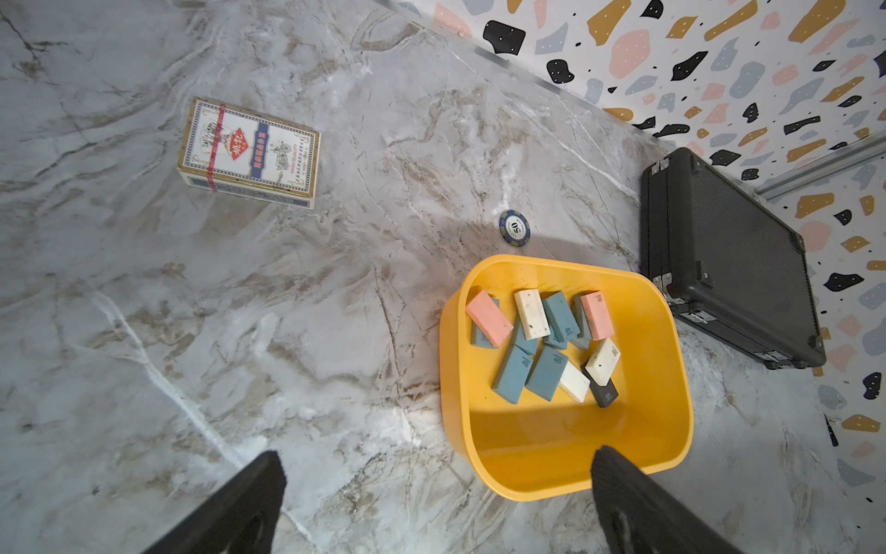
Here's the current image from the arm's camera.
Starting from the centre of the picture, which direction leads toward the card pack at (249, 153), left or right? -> Left.
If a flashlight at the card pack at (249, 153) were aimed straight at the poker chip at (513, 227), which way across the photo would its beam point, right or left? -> Right.
